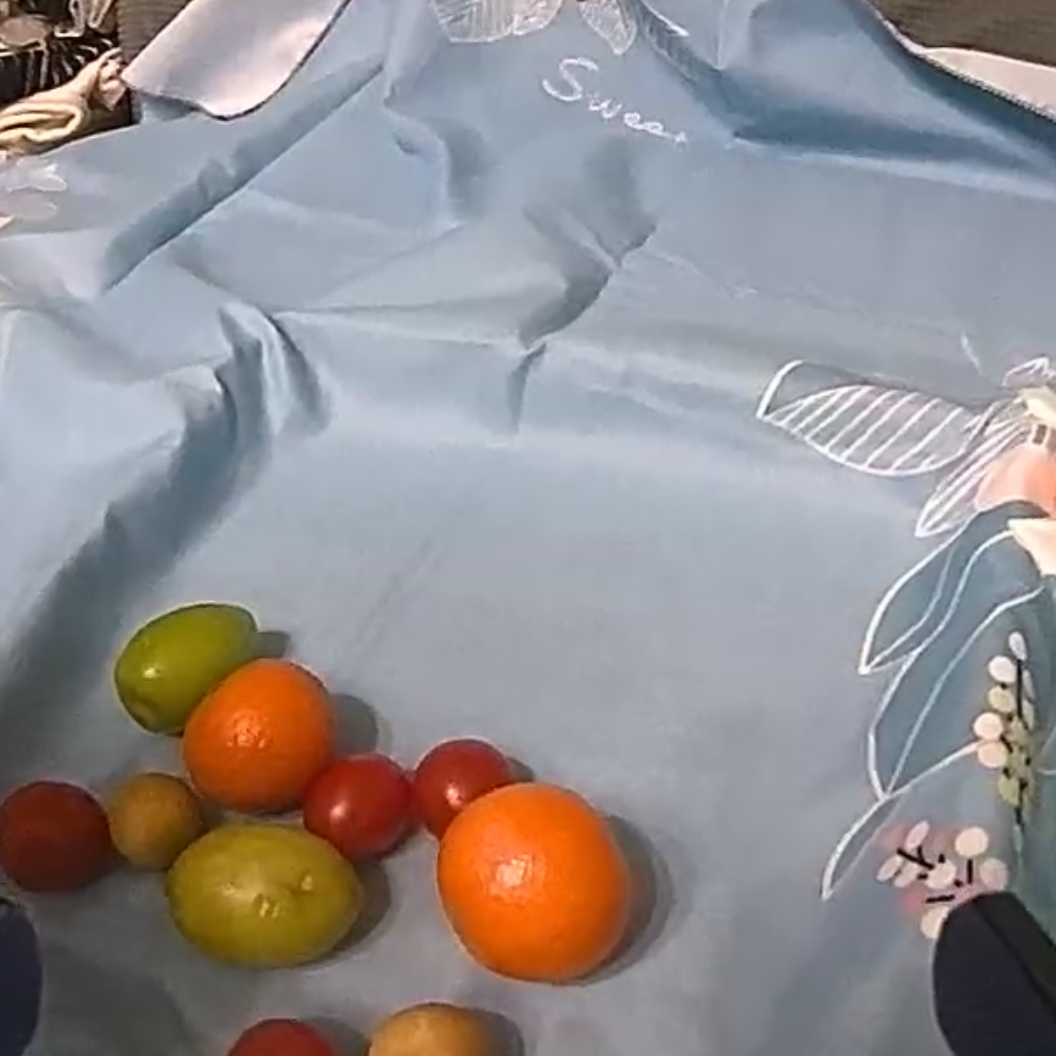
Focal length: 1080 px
**0.7 inches of clearance, enough for the large orange near [528, 864]? Return a boolean.**
False

